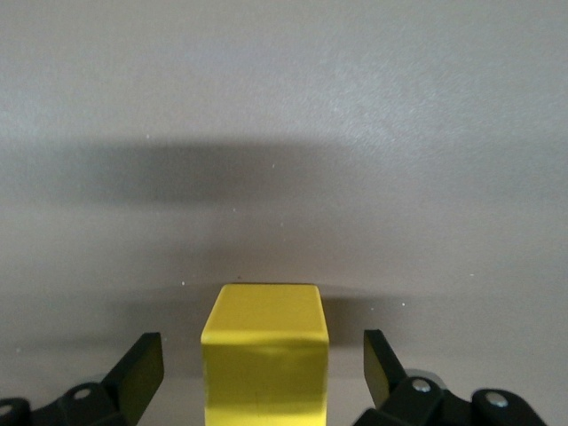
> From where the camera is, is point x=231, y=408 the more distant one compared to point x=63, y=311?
no
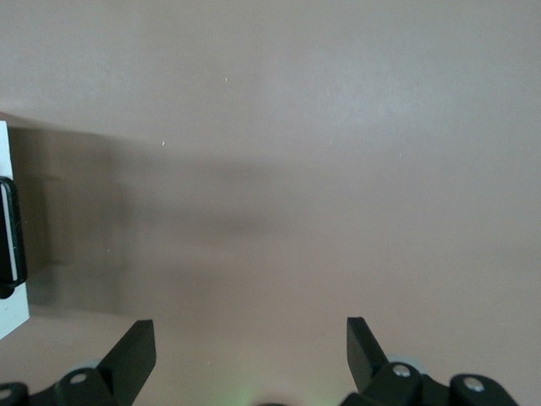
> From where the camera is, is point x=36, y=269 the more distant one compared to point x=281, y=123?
yes
